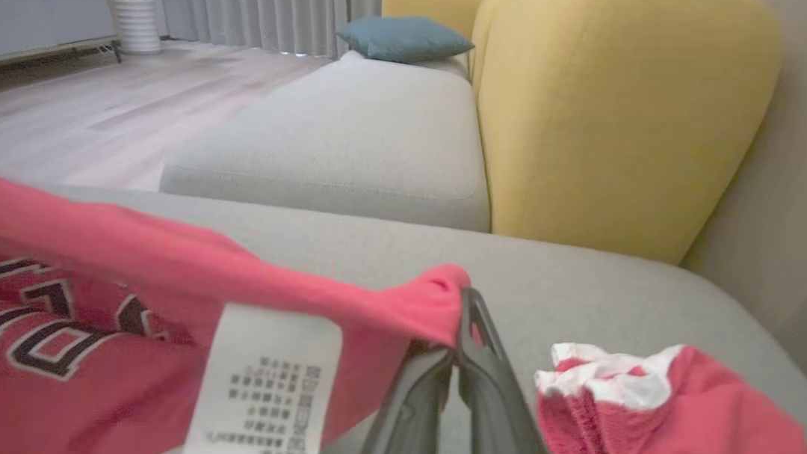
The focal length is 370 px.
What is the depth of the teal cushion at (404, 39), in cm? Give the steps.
Real span ≈ 54.2 cm
Opposite edges: (343, 39), (468, 39)
Span in the image = 468 - 343 = 125 px
Depth = focal length * real span / span in the image = 370 * 54.2 / 125 = 160.4 cm
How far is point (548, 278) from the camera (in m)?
0.389
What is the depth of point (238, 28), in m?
3.235
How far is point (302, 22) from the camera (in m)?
3.196
